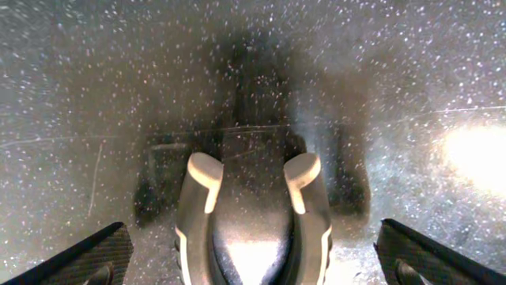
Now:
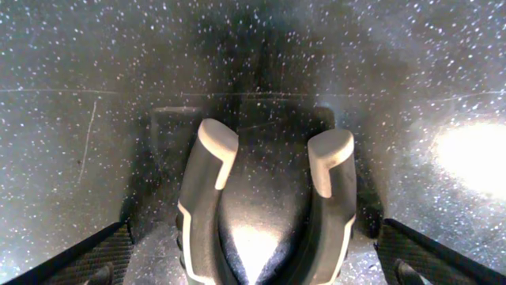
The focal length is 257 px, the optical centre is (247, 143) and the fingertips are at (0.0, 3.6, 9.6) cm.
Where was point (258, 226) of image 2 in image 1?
[249, 243]
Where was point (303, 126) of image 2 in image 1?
[280, 152]
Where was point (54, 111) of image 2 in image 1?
[67, 155]
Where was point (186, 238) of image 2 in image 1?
[184, 258]
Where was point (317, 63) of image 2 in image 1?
[285, 99]
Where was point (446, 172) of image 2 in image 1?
[411, 182]
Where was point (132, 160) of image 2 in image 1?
[134, 192]
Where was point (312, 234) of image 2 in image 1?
[296, 248]
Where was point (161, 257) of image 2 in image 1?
[164, 278]
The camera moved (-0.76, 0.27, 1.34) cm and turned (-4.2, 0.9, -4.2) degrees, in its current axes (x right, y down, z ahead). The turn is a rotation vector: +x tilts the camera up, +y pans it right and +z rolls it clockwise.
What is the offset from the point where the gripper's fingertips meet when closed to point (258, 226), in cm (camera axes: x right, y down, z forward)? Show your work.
Same point in image 1: (249, 243)
Lens distortion: small
Corrected for the turn = (249, 243) rotated by (4.2, -0.9, 4.2) degrees = (238, 222)
Disparity in x = 238 − 258 = -20 px
Pixels from centre = 238 − 247 = -9 px
Depth = (focal length × move right − pixels from centre × move ahead) / disparity = (257 × (-0.76) − (-9) × 1.34) / (-20) = (-195.32 − (-12.06)) / (-20) = -183.26 / (-20) = 9.2 cm
Right of the camera = (x − centre x) × depth / focal length = (258 − 247) × 9.2 / 257 = 0.4 cm
Down from the camera = (y − centre y) × depth / focal length = (226 − 143) × 9.2 / 257 = 3.0 cm
From the fingertips = (right, down, depth) − fingertips = (0.4, 3.0, 9.2) − (0.0, 3.6, 9.6) = (0.4, -0.6, -0.4) cm
Between the fingers? yes
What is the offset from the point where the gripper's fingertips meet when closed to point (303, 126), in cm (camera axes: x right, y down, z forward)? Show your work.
Same point in image 1: (280, 152)
Lens distortion: small
Corrected for the turn = (280, 152) rotated by (4.2, -0.9, 4.2) degrees = (276, 135)
Disparity in x = 276 − 303 = -27 px
Pixels from centre = 276 − 247 = 29 px
Depth = (focal length × move right − pixels from centre × move ahead) / disparity = (257 × (-0.76) − 29 × 1.34) / (-27) = (-195.32 − 38.86) / (-27) = -234.18 / (-27) = 8.7 cm
Right of the camera = (x − centre x) × depth / focal length = (303 − 247) × 8.7 / 257 = 1.9 cm
Down from the camera = (y − centre y) × depth / focal length = (126 − 143) × 8.7 / 257 = -0.6 cm
From the fingertips = (right, down, depth) − fingertips = (1.9, -0.6, 8.7) − (0.0, 3.6, 9.6) = (1.9, -4.2, -0.9) cm
Between the fingers? no
